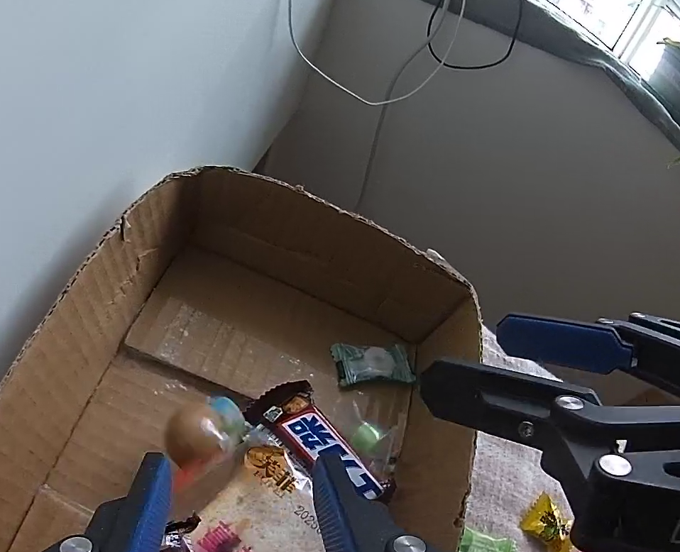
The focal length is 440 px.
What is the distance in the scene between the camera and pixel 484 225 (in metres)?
0.691

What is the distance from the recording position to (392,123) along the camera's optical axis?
2.027 ft

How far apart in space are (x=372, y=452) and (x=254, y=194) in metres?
0.145

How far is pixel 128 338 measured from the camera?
0.638 feet

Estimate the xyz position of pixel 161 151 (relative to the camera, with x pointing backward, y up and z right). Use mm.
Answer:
(-227, 74, -97)

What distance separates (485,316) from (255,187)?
0.694m

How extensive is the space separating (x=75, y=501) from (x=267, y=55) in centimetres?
35.7

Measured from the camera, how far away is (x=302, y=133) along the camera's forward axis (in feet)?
2.195

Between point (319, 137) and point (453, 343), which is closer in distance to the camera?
point (453, 343)

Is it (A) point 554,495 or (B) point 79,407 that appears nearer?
(B) point 79,407

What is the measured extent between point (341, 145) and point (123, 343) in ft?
1.768

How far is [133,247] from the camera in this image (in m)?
0.188

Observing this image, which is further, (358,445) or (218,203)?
(218,203)

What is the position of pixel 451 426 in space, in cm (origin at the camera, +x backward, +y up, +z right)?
(-18.9, -6.7, 5.4)

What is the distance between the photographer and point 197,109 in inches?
9.91

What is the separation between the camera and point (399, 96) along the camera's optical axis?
585 mm

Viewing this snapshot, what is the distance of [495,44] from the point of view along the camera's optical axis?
0.499 m

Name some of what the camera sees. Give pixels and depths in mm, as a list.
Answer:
- white wall [3,59]: 83 mm
- green mint [375,365]: 236 mm
- brown wrapped ball [194,434]: 155 mm
- cardboard box [447,334]: 235 mm
